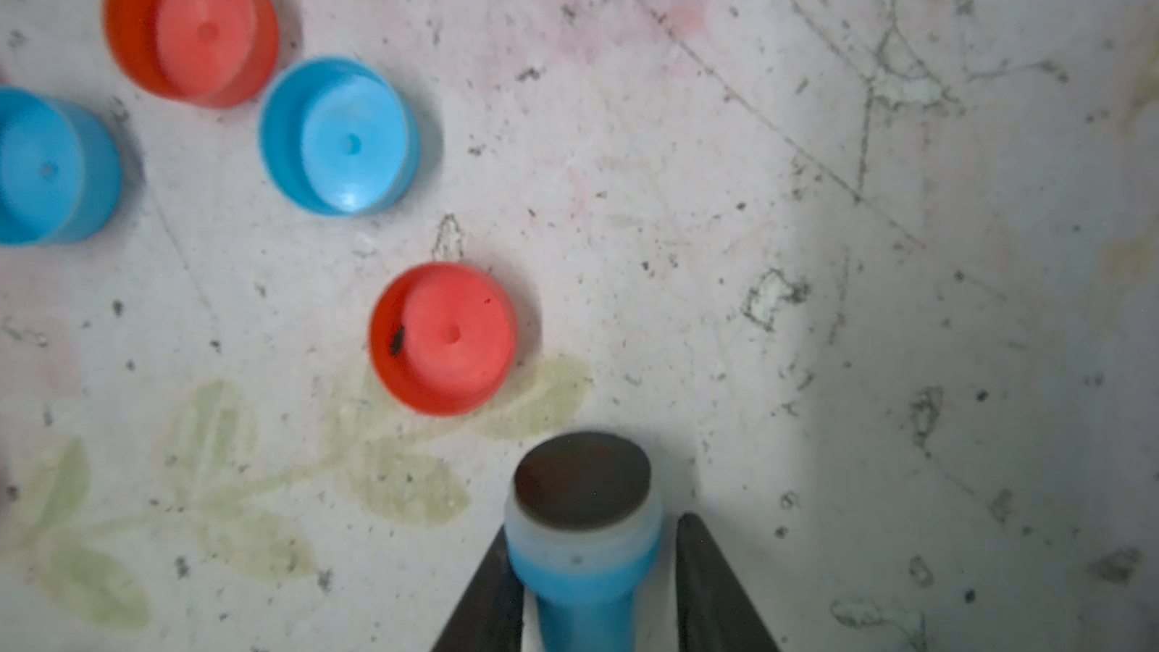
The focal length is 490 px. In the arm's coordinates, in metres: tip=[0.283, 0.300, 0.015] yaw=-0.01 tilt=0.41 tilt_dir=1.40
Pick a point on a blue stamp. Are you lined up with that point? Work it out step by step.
Blue stamp: pixel (586, 565)
Going straight down, the gripper lands at: (599, 545)
Error right in the image ≈ -0.003 m
Error up in the image ≈ 0.009 m, ignoring height (the point only appears below the landing spot because of the viewpoint)
Image right, in the arm's axes = (cos(yaw), sin(yaw)) = (cos(-0.01), sin(-0.01)) = (1.000, -0.010)
Image up, in the arm's axes = (-sin(yaw), cos(yaw)) = (0.010, 1.000)
Move = error right × image right + error up × image up = -0.003 × (1.000, -0.010) + 0.009 × (0.010, 1.000) = (-0.003, 0.009) m
Goal = tip + move = (0.283, 0.300) + (-0.003, 0.009) = (0.280, 0.309) m
Length of the move = √((-0.003)² + 0.009²) = 0.009 m
Lined up (within 0.02 m)? 0.009 < 0.02, so yes
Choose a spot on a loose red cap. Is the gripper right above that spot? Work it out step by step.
Loose red cap: pixel (444, 337)
Going straight down, the gripper lands at: (599, 545)
Error right in the image ≈ -0.029 m
Error up in the image ≈ 0.038 m
Image right, in the arm's axes = (cos(yaw), sin(yaw)) = (cos(-0.01), sin(-0.01)) = (1.000, -0.010)
Image up, in the arm's axes = (-sin(yaw), cos(yaw)) = (0.010, 1.000)
Move = error right × image right + error up × image up = -0.029 × (1.000, -0.010) + 0.038 × (0.010, 1.000) = (-0.029, 0.038) m
Goal = tip + move = (0.283, 0.300) + (-0.029, 0.038) = (0.254, 0.338) m
Length of the move = √((-0.029)² + 0.038²) = 0.048 m
Lined up (within 0.02 m)? 0.048 ≥ 0.02, so no
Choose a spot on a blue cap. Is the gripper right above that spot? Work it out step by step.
Blue cap: pixel (341, 135)
Going straight down, the gripper lands at: (599, 545)
Error right in the image ≈ -0.049 m
Error up in the image ≈ 0.074 m
Image right, in the arm's axes = (cos(yaw), sin(yaw)) = (cos(-0.01), sin(-0.01)) = (1.000, -0.010)
Image up, in the arm's axes = (-sin(yaw), cos(yaw)) = (0.010, 1.000)
Move = error right × image right + error up × image up = -0.049 × (1.000, -0.010) + 0.074 × (0.010, 1.000) = (-0.048, 0.074) m
Goal = tip + move = (0.283, 0.300) + (-0.048, 0.074) = (0.235, 0.374) m
Length of the move = √((-0.048)² + 0.074²) = 0.088 m
Lined up (within 0.02 m)? 0.088 ≥ 0.02, so no
